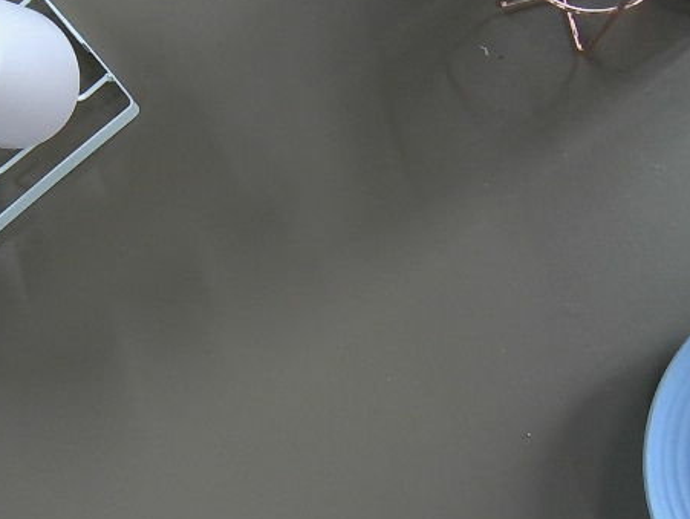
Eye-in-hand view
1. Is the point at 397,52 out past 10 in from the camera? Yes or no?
Yes
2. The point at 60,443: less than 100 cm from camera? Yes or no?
Yes
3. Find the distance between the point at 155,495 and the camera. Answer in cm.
42.8 cm
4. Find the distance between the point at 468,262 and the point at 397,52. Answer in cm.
14.3 cm
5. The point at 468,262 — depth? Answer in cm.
44.9 cm
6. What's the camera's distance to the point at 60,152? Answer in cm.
45.9 cm
